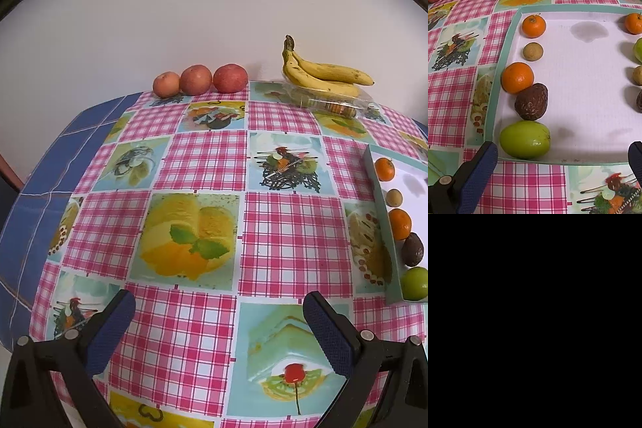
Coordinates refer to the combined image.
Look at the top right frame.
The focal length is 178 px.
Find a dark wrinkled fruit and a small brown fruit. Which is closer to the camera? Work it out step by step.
Dark wrinkled fruit: pixel (531, 101), depth ≈ 17.9 cm
Small brown fruit: pixel (533, 51), depth ≈ 22.2 cm
Comparison: 17.9 < 22.2
Closer: dark wrinkled fruit
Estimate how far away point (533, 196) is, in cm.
16.1
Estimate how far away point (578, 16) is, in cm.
27.1
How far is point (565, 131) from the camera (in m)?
0.19
